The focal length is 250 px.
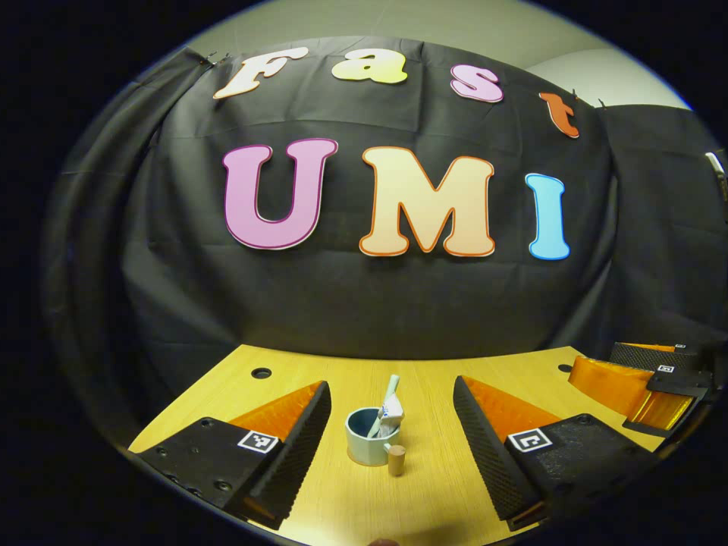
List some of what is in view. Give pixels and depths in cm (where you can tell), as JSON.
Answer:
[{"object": "wooden desktop", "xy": [433, 493]}, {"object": "white toothpaste tube", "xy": [390, 413]}, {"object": "pale blue-green cup", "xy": [365, 442], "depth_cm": 23.6}, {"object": "short wood-coloured stub", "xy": [396, 459]}]

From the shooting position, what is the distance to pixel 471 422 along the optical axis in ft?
0.293

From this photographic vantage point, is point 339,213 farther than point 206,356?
No

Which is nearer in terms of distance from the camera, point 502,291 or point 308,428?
point 308,428

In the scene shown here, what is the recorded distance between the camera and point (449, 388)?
48.2 cm

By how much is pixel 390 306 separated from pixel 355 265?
0.146 m

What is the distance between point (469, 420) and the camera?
9.3cm

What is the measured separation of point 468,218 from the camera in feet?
1.769

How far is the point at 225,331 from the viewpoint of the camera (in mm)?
605

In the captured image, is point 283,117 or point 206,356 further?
point 206,356

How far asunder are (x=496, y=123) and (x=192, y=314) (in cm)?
107.2

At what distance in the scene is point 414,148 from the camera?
50.6 cm

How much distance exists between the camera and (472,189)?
0.524 m

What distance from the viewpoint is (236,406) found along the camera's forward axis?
0.388m

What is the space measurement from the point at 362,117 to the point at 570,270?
77.7 centimetres

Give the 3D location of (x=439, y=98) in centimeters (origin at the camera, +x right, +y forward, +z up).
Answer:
(18.3, 47.1, 54.4)

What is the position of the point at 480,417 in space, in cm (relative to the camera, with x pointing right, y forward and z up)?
(5.1, 8.3, -7.5)

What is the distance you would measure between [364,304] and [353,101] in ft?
1.955
